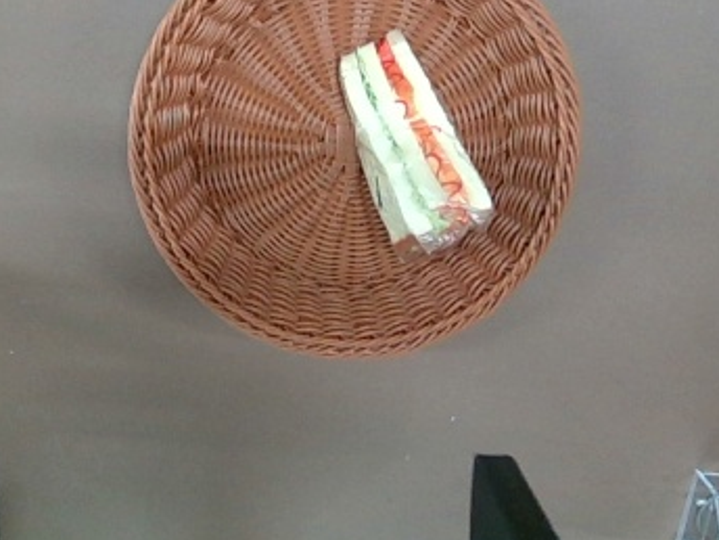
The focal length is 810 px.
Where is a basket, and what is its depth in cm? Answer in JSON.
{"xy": [233, 114], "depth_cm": 56.4}
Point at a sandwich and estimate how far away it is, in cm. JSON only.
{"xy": [412, 145], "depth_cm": 48.8}
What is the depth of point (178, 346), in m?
0.626
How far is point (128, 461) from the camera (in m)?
0.654
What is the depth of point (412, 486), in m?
0.659
